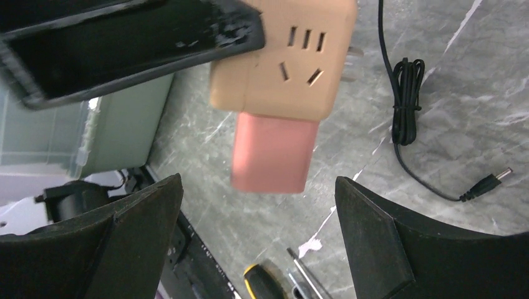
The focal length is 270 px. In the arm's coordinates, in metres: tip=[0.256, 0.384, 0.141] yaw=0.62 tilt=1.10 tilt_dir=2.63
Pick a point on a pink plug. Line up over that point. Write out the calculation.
Pink plug: pixel (271, 152)
Spot straight below the gripper: (258, 182)
Offset right in the image: about 0.016 m
Offset up in the image: about 0.016 m
Image right, in the arm's axes = (cos(yaw), sin(yaw)) = (cos(0.62), sin(0.62)) = (0.814, 0.581)
Image up, in the arm's axes = (-sin(yaw), cos(yaw)) = (-0.581, 0.814)
Move = offset right * image right + offset up * image up = 0.016 * (0.814, 0.581) + 0.016 * (-0.581, 0.814) = (0.004, 0.022) m
Target = tip + move = (0.256, 0.384) + (0.004, 0.022) = (0.260, 0.406) m
Distance to move = sqrt(0.004^2 + 0.022^2) = 0.022 m
Already lined up (within 0.02 m)? 0.022 >= 0.02, so no
